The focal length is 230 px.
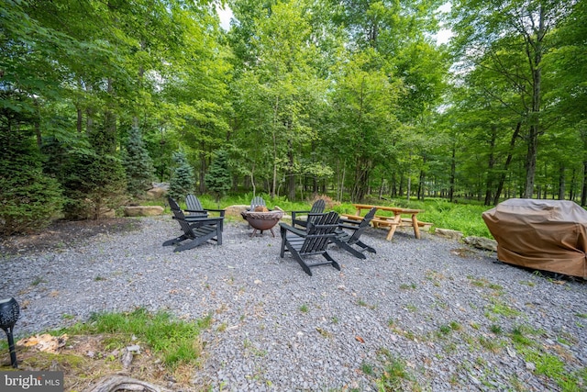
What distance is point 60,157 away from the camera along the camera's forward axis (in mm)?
5414

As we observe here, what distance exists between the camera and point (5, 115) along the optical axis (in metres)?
3.81

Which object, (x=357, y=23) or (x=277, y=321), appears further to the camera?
(x=357, y=23)

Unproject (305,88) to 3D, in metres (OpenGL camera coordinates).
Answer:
(0.54, 4.64, -9.73)

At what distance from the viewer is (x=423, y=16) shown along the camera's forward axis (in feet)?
41.7

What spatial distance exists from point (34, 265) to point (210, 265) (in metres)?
2.36

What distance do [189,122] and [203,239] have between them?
10026mm

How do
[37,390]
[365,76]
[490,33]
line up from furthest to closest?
[365,76] → [490,33] → [37,390]

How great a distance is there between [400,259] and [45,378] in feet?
14.7

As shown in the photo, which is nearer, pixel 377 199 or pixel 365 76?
pixel 365 76

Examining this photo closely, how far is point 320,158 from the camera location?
37.6ft

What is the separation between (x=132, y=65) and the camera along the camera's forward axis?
563 cm

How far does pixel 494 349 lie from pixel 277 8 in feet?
38.3

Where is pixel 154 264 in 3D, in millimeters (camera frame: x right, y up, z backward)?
(-2060, -1020, -3336)

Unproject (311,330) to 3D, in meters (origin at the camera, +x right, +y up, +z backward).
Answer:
(0.17, -1.25, -2.10)

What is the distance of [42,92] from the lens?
10.8ft

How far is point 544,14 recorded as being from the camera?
22.1ft

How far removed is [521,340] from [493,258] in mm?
2975

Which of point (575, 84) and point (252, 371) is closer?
point (252, 371)

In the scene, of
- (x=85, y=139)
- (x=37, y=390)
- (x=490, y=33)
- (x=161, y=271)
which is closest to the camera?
(x=37, y=390)

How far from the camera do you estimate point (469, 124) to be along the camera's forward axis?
8805mm

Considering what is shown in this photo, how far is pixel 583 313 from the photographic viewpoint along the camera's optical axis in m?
2.54

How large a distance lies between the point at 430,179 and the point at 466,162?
533cm
